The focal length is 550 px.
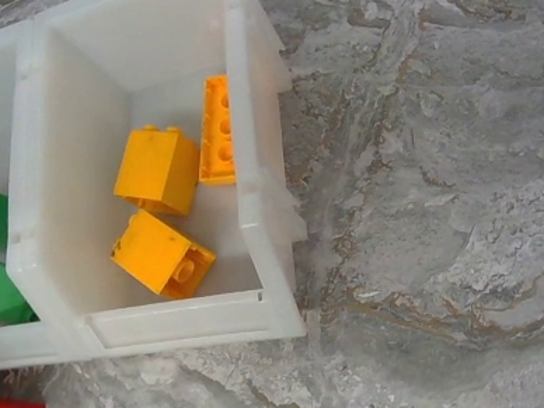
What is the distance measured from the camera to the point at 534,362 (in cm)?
23.7

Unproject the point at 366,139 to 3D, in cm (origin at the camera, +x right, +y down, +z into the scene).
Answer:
(5.0, -3.4, 29.7)

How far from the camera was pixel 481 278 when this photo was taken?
255mm

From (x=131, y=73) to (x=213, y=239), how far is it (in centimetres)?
11.5

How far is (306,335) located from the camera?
27.6cm

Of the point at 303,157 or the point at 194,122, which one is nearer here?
the point at 303,157

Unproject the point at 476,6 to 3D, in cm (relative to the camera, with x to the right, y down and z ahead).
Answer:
(10.7, -10.3, 29.8)

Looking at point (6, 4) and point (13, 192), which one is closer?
point (13, 192)

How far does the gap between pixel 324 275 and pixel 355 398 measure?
0.063 m

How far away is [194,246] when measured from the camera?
0.285m

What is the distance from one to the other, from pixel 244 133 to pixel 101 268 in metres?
0.120

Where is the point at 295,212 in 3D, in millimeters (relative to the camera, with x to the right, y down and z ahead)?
(12, 5, 289)

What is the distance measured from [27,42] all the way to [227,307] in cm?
17.9

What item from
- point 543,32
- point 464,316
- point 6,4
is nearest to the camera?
point 464,316

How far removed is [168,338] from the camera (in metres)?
0.262

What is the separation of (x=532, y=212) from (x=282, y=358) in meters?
0.140

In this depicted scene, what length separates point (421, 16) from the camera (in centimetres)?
30.7

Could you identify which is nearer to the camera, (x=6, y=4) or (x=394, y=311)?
(x=394, y=311)

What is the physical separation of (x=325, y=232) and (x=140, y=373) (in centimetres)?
13.2

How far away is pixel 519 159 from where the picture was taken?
26.6 cm

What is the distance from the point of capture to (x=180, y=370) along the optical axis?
0.294 m

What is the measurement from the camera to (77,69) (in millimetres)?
311

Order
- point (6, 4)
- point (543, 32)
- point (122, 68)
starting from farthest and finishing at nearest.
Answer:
point (6, 4) > point (122, 68) > point (543, 32)
